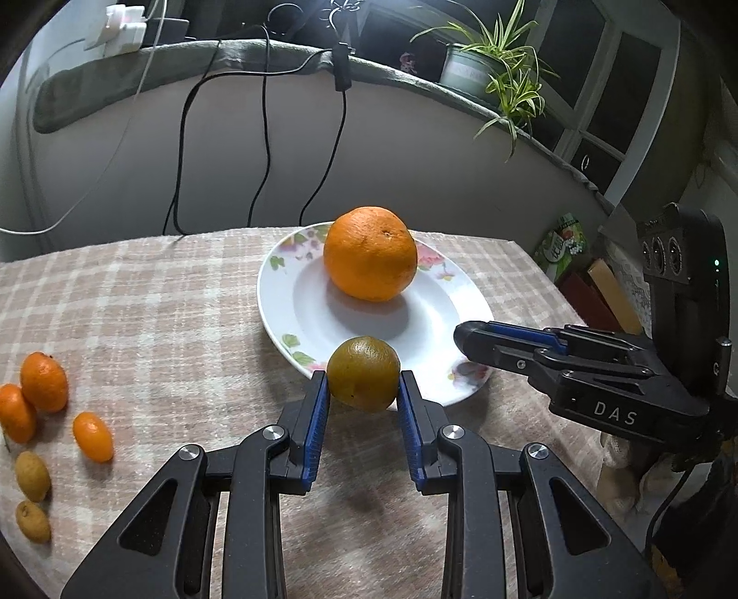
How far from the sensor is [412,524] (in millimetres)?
118

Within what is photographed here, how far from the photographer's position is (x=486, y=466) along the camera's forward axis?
0.061 meters

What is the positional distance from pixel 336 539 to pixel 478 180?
0.573 m

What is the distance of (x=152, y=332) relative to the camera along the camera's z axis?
15.2 centimetres

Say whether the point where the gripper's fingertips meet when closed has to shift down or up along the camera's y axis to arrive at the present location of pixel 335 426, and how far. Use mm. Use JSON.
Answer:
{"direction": "down", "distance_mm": 34}

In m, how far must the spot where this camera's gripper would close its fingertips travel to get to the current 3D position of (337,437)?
0.045

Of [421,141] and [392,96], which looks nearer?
[392,96]

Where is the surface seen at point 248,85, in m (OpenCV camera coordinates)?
(-0.139, -0.265, 0.243)

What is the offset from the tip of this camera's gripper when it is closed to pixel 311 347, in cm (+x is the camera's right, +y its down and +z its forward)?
(-3.0, -1.1, 3.0)

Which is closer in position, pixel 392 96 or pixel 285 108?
pixel 285 108

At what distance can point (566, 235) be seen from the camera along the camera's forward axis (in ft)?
2.092

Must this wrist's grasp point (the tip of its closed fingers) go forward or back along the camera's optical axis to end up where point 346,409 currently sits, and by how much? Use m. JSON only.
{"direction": "forward", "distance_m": 0.031}

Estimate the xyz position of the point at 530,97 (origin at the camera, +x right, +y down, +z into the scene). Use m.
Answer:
(0.221, -0.278, 0.251)

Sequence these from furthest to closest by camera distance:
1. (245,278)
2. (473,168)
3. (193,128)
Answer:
(473,168)
(193,128)
(245,278)

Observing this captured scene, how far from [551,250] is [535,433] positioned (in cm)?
70.5

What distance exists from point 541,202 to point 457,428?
28.85 inches

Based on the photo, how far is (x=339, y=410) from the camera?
15.9 cm

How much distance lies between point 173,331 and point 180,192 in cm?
25.9

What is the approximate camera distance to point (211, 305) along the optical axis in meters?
0.183

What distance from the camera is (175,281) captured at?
186mm

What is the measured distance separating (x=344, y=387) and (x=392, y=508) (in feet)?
0.266

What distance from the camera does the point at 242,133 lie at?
0.289m

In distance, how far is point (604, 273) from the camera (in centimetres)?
57.0

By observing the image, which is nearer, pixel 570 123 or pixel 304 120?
pixel 304 120

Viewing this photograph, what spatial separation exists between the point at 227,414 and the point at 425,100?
447 millimetres

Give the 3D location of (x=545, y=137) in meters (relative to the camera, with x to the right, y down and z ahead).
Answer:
(1.162, -1.083, 1.293)

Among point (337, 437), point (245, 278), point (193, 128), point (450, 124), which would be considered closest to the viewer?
point (337, 437)
